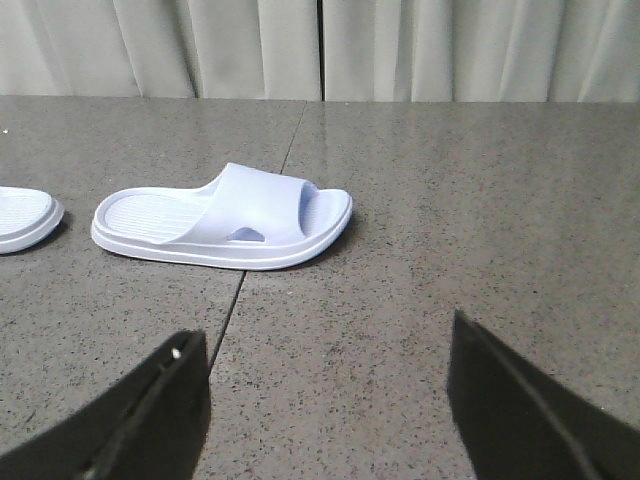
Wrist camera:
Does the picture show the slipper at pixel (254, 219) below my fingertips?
no

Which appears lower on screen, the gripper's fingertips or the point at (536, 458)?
the point at (536, 458)

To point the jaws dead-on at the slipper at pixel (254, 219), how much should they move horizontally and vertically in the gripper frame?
left by 2.3 inches and down by 2.7 inches

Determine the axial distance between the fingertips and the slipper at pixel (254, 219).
about 11.6 inches

